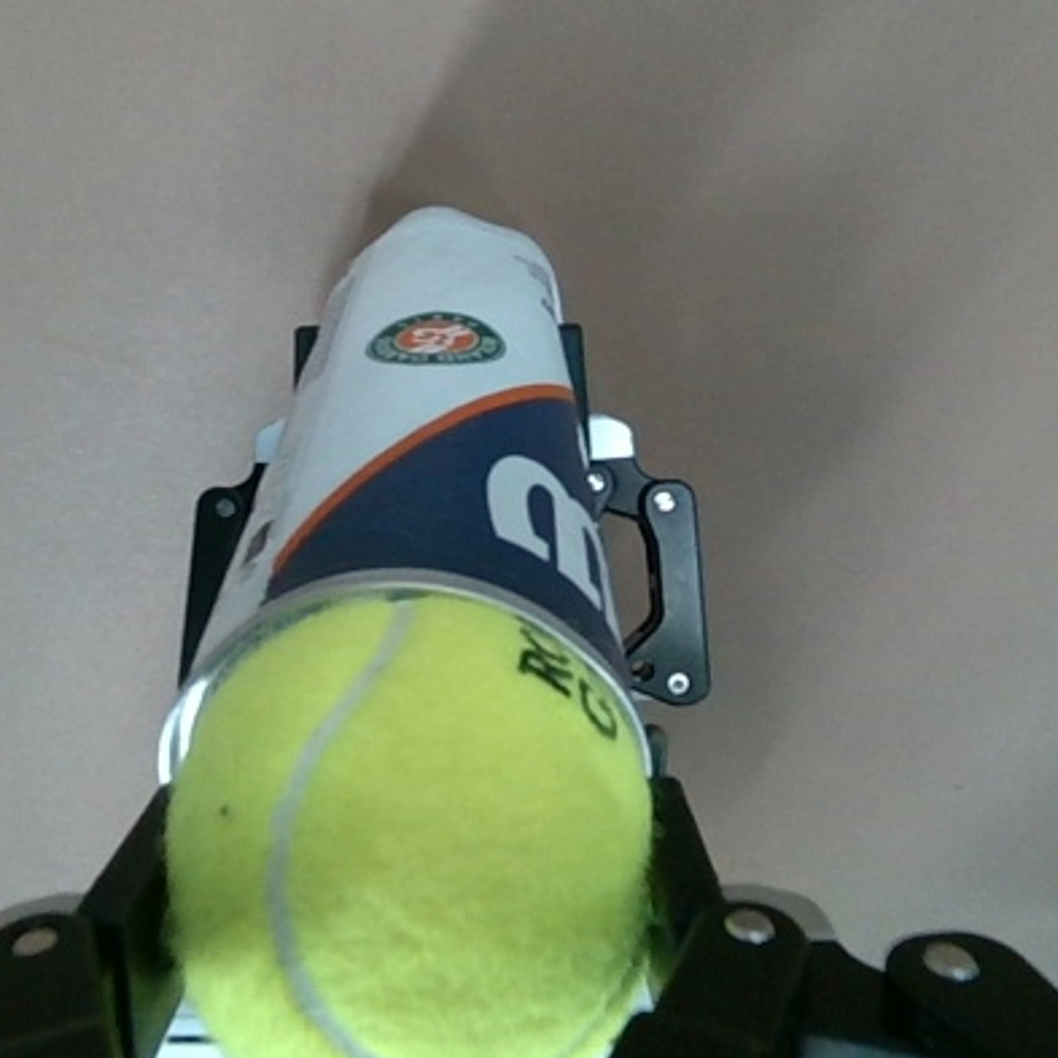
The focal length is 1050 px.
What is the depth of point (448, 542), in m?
0.144
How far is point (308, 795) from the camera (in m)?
0.123
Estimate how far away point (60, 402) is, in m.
0.363
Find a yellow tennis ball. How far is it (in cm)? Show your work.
Pixel: (407, 827)
Edge pixels: (168, 838), (650, 838)
Apparent span = 650 - 168 = 482 px
Actual span ≈ 5.9 cm
Depth = focal length * actual span / apparent span = 1050 * 5.9 / 482 = 12.9 cm
